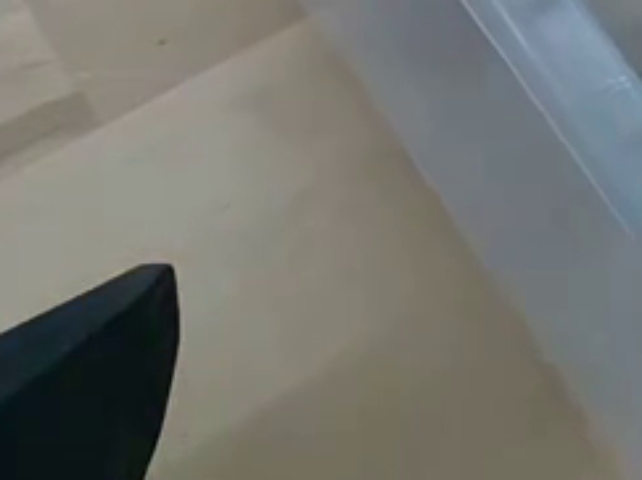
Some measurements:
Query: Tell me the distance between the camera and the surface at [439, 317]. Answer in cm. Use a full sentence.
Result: The distance from the camera to the surface at [439, 317] is 26cm.
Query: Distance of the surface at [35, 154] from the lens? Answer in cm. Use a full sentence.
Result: The z-distance from the camera to the surface at [35, 154] is 25cm.
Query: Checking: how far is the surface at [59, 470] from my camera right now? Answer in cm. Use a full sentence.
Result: The camera sees the surface at [59, 470] at a depth of 8cm.
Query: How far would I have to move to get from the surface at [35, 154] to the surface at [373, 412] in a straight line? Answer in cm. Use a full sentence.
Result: Between the surface at [35, 154] and the surface at [373, 412], the distance is 12cm.
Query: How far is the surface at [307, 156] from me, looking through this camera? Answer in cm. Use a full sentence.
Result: The camera sees the surface at [307, 156] at a depth of 26cm.
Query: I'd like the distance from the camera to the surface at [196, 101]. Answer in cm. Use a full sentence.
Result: The surface at [196, 101] lies at roughly 26cm from the camera.
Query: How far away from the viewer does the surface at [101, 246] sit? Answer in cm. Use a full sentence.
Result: The camera sees the surface at [101, 246] at a depth of 25cm.
